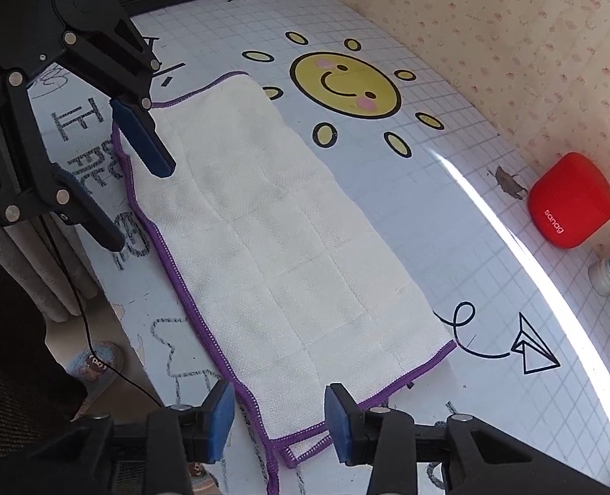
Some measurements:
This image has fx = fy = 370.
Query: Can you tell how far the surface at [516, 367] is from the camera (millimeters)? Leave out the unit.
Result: 212
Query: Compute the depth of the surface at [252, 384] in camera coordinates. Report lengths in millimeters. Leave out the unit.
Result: 176
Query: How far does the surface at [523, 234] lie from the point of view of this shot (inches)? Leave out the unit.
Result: 11.1
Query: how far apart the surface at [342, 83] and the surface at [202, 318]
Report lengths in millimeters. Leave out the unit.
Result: 259
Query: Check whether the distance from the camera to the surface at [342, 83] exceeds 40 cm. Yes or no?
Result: no
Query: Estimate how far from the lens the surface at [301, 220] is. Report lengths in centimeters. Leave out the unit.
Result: 23.6
